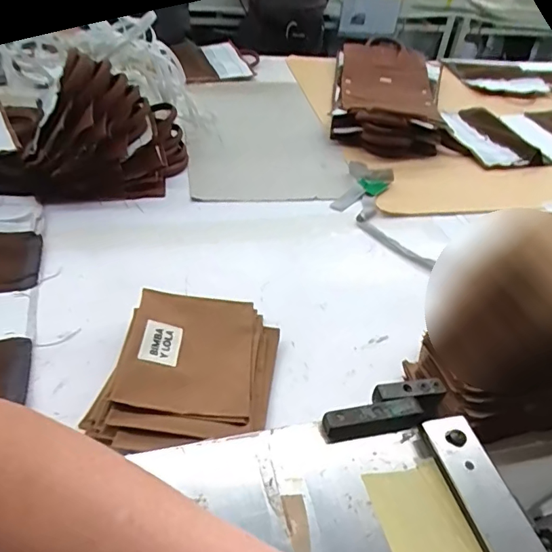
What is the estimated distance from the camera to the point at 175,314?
1.917 feet

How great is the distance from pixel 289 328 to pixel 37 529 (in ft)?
1.36

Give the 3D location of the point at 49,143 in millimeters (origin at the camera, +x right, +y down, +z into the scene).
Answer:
(-355, -208, 760)

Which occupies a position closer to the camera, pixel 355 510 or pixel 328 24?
pixel 355 510

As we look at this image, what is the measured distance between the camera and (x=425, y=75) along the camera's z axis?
1.35 metres

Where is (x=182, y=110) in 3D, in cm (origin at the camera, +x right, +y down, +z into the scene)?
(-19.3, -34.0, 99.3)

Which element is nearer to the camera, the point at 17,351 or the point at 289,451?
the point at 289,451

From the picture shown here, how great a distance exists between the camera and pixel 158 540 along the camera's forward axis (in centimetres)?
24.7

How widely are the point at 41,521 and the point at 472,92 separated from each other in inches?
55.88

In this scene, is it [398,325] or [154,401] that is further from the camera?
[398,325]

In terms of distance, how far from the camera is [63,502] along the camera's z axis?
248 millimetres

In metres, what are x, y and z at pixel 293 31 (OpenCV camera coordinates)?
(0.068, -0.961, 1.903)

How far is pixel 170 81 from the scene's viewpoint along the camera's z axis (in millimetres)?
851

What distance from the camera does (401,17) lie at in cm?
251.7

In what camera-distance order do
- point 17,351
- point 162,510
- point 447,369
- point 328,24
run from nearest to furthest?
point 162,510, point 447,369, point 17,351, point 328,24

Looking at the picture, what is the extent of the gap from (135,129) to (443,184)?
2.019 feet

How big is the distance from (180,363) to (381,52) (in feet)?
3.95

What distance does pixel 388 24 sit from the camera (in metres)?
2.53

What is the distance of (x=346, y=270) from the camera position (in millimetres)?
723

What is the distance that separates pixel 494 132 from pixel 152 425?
1065 millimetres

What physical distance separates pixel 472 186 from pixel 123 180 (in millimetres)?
692

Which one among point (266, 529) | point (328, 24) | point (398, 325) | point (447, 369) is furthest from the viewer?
point (328, 24)

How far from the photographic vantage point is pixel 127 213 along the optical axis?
0.81 m
